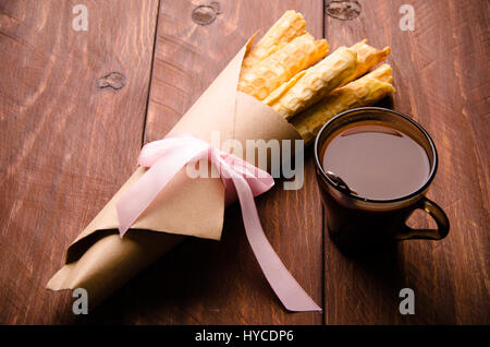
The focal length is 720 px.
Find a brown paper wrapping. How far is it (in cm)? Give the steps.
Location: (175, 199)
Endpoints: (73, 288), (256, 100)
Size in pixels = sqrt((256 - 73)^2 + (288 - 100)^2) = 262 px
Physical size ≈ 16.9 cm
Depth = focal length * physical size / size in pixels = 720 * 16.9 / 262 = 46.4 cm
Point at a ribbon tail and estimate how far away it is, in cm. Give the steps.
Location: (270, 255)
Endpoints: (231, 174), (299, 311)
Size in pixels = sqrt((299 - 231)^2 + (311 - 174)^2) = 153 px
Physical size ≈ 10.2 cm
Depth = focal length * physical size / size in pixels = 720 * 10.2 / 153 = 48.0 cm
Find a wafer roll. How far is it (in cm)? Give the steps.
Location: (344, 100)
Endpoints: (296, 129), (391, 74)
Size in pixels = sqrt((391 - 296)^2 + (129 - 74)^2) = 110 px
Physical size ≈ 7.8 cm
Depth = focal length * physical size / size in pixels = 720 * 7.8 / 110 = 51.1 cm
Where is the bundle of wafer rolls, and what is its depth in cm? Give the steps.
Location: (233, 112)
Endpoints: (53, 289), (364, 40)
Size in pixels = sqrt((364 - 53)^2 + (289 - 40)^2) = 398 px
Physical size ≈ 27.1 cm
Depth = focal length * physical size / size in pixels = 720 * 27.1 / 398 = 49.0 cm
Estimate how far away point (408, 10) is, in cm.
59.1
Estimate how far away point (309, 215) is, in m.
0.508
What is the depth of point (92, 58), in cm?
57.8
